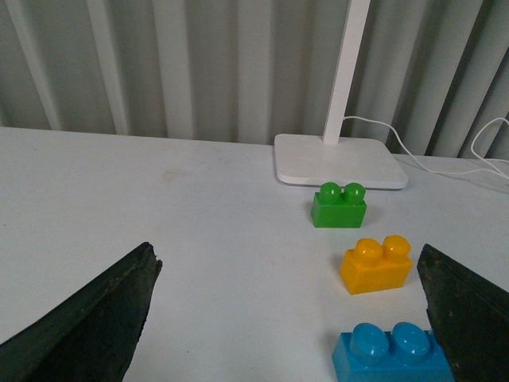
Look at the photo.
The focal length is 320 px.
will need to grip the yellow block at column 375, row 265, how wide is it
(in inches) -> 2.8 in
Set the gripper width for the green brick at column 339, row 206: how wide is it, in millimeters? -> 70 mm
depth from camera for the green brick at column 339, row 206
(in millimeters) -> 405 mm
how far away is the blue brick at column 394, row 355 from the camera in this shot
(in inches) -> 9.2 in
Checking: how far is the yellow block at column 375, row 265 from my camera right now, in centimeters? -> 31.9 cm
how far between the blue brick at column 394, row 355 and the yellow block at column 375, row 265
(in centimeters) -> 10.0 cm
